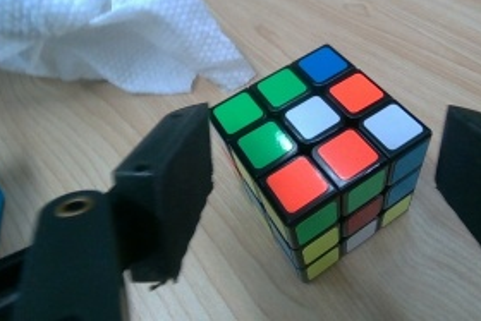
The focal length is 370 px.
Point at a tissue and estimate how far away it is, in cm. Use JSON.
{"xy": [100, 16], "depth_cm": 17.8}
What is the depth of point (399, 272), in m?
0.14
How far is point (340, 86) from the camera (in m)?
0.13
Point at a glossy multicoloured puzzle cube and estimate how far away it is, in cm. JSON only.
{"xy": [327, 143], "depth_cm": 11.9}
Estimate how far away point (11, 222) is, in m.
0.18
